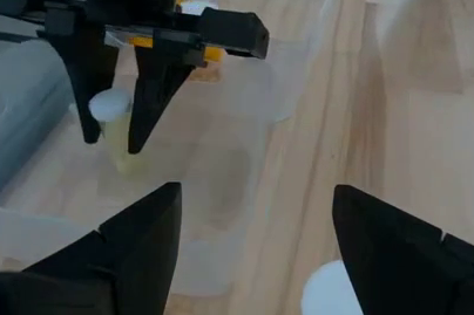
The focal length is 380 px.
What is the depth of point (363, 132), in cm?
31.1
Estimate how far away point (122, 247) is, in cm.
6.8
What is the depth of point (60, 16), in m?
0.23
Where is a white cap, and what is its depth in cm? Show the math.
Location: (112, 101)
Edge pixels: (91, 113), (129, 95)
Apparent size = √((129 − 91)² + (113 − 95)²) = 42 px
Real size ≈ 2.7 cm
Distance = focal length × real size ÷ apparent size = 380 × 2.7 ÷ 42 = 24.4 cm
